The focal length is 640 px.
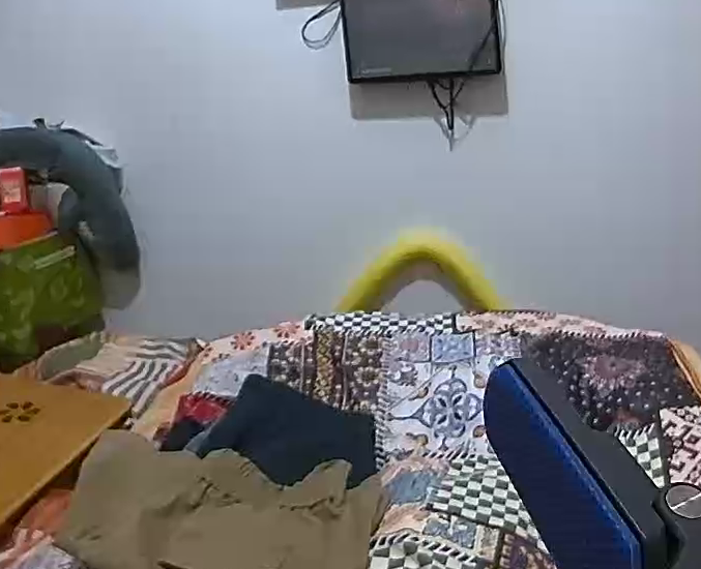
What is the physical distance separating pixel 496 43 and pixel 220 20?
77.7 cm

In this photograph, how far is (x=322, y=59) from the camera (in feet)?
5.403

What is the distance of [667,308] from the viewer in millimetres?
1663

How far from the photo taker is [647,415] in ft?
2.424

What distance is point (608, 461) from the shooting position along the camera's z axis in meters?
0.096

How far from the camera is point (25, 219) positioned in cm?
161.2

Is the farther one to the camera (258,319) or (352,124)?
(258,319)

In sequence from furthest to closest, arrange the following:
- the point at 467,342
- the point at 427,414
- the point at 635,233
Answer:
the point at 635,233 > the point at 467,342 > the point at 427,414

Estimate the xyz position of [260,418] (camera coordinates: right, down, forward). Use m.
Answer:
(-0.105, 0.165, 0.768)

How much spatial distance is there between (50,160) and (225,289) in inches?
25.54

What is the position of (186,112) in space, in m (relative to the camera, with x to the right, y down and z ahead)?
(-0.471, -0.500, 1.769)

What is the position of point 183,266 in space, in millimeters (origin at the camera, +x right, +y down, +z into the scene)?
(-508, -52, 1915)

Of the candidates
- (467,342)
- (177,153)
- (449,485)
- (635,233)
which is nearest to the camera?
(449,485)

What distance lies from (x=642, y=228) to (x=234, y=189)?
116.0 cm

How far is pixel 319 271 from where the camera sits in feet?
6.013

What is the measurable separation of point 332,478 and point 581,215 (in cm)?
125.5

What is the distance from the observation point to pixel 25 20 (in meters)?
1.784

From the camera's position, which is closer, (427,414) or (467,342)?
(427,414)

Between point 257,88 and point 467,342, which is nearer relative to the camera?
point 467,342

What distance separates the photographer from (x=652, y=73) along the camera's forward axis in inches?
58.19

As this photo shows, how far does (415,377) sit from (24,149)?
1374mm

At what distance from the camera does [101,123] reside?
1.831 metres

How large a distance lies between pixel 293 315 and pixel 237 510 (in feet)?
4.271
